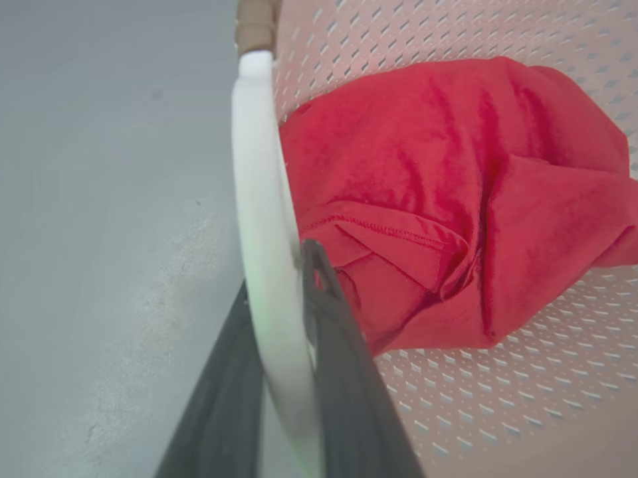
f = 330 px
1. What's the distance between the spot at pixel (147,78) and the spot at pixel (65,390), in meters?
Best guess: 0.243m.
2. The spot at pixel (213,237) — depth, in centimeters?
25.2cm or so.
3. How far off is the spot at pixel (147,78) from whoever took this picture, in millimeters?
It's about 242mm away.
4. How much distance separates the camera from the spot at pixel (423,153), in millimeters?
Roughly 217mm from the viewpoint.
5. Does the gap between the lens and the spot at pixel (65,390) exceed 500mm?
no
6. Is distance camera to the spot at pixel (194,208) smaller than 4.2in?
no
